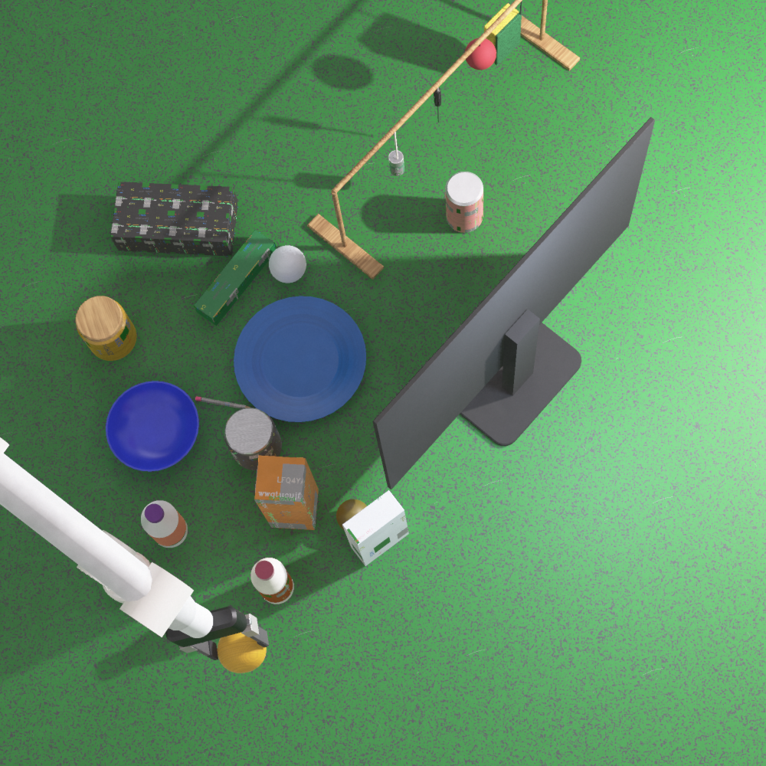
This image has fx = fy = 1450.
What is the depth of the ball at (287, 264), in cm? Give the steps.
True size: about 6.6 cm
Opposite edges: (274, 251), (300, 277)
Apparent size = sqrt((300 - 274)^2 + (277 - 251)^2) = 37 px
Distance from the camera = focal length * true size / apparent size = 1450 * 6.6 / 37 = 258.6 cm
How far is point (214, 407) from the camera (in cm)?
254.9
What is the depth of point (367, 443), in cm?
251.3
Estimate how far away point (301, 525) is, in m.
2.44
